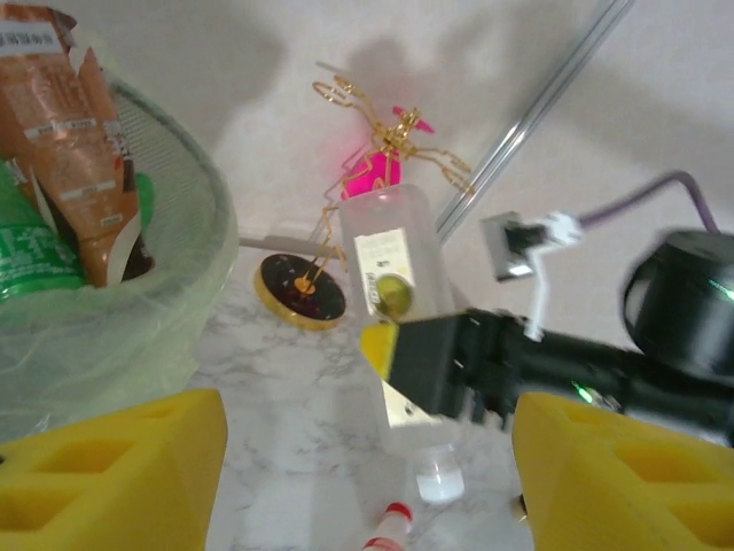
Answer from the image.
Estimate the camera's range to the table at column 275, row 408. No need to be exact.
around 534 mm
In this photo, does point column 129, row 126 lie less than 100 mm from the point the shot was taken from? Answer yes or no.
no
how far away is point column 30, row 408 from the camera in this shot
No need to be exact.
around 148 mm
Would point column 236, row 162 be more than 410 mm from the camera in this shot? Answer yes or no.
yes
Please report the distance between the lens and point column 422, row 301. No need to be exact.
around 276 mm
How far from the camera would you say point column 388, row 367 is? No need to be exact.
around 267 mm
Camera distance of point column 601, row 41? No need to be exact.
around 788 mm
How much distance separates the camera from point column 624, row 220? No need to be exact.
around 748 mm
